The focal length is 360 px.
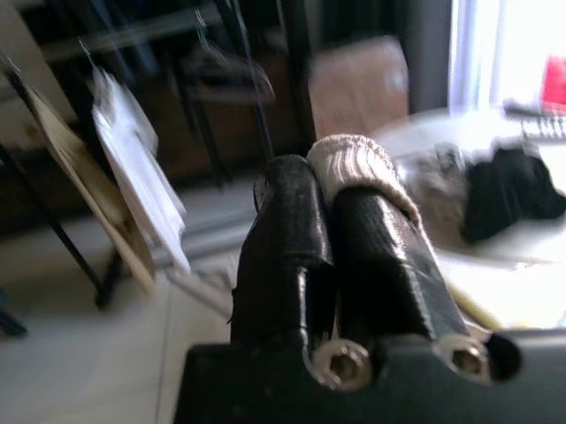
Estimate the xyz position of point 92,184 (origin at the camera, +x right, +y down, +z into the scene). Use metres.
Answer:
(-0.484, -0.060, 0.891)

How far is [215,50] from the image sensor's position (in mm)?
852

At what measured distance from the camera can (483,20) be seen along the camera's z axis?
3.629ft

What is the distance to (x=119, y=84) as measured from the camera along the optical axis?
979mm

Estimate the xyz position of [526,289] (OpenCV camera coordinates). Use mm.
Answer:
(635, 213, 929)

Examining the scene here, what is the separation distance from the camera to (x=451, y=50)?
4.066ft

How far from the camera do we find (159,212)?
99.1 centimetres

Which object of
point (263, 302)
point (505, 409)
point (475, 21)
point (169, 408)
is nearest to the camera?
point (505, 409)

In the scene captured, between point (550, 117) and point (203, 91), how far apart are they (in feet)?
2.70

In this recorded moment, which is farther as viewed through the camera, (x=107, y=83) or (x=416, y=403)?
(x=107, y=83)

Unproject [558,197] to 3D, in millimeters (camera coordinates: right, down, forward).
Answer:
(392, -15, 508)

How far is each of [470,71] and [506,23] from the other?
0.17 m

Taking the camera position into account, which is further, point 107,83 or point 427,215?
point 107,83

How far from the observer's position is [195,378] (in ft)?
0.19

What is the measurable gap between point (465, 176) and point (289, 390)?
0.58 m

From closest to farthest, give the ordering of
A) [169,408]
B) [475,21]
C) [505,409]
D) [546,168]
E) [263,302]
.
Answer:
[505,409]
[263,302]
[546,168]
[169,408]
[475,21]

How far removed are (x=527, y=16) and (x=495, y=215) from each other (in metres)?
0.88

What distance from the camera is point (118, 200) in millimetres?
936

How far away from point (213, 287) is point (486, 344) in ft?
3.74

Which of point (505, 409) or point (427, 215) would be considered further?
point (427, 215)

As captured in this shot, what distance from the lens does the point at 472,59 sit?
118.4cm

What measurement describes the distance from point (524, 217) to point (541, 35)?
0.84 m

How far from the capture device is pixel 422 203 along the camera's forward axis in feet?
1.95
